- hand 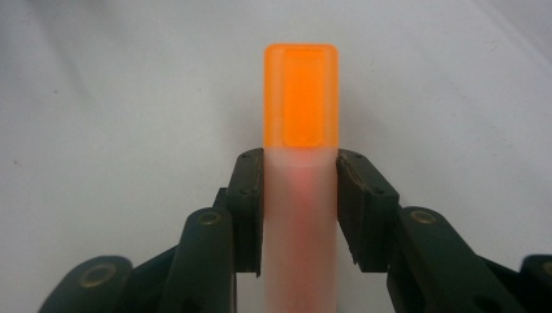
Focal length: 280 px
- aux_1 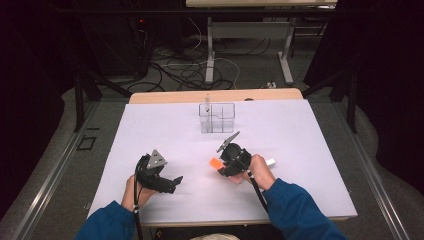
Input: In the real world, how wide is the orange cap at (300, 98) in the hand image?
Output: Maybe 2 cm.
